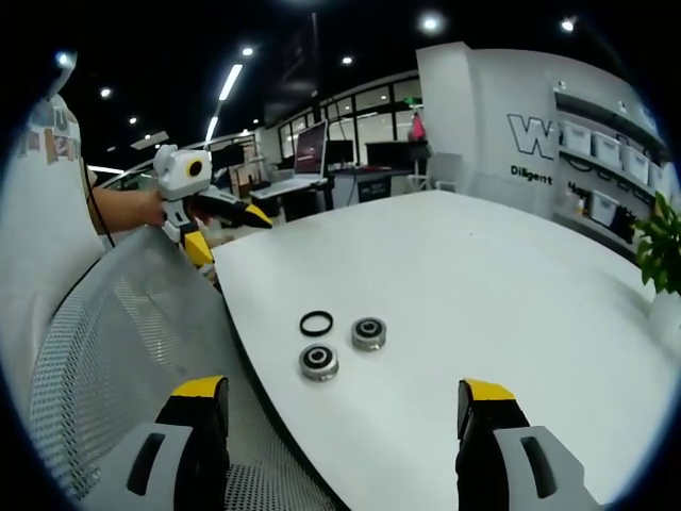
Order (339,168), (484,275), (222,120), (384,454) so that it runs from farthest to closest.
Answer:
(222,120)
(339,168)
(484,275)
(384,454)

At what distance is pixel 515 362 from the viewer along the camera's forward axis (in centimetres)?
19.6

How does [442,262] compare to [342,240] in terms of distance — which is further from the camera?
[342,240]

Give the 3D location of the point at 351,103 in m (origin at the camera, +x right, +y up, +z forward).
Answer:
(0.137, 2.752, 3.007)

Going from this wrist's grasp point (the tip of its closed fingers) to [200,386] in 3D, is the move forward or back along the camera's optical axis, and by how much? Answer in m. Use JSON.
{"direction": "back", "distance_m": 0.041}

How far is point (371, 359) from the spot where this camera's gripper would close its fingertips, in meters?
0.123

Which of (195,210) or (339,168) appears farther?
(339,168)

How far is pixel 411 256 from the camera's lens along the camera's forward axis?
449mm

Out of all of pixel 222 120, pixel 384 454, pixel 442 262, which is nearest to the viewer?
pixel 384 454

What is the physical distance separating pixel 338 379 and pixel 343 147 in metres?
2.508

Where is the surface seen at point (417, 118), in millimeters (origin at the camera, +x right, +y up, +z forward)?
(750, 1522, 1815)

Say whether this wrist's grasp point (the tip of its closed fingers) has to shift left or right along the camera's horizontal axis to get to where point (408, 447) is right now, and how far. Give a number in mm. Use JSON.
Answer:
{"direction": "right", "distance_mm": 52}

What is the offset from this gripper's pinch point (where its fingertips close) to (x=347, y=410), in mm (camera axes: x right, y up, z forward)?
(0, -73, 59)

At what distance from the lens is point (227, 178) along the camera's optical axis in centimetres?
286.3

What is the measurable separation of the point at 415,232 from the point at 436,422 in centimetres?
47.3

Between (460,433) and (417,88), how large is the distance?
3.409 meters

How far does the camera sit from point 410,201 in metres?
0.868

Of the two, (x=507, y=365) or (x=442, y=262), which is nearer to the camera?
(x=507, y=365)

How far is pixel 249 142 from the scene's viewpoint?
12.514 ft

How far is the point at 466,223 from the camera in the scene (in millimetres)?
617

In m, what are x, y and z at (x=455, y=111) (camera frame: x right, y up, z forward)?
(1.095, 1.537, 1.585)

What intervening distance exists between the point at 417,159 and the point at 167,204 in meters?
2.263

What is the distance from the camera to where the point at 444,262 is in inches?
16.36

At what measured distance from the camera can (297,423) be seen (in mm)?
173

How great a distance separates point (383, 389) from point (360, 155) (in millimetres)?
3792

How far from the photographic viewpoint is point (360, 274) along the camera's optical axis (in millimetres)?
399

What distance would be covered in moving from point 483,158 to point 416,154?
2.259ft
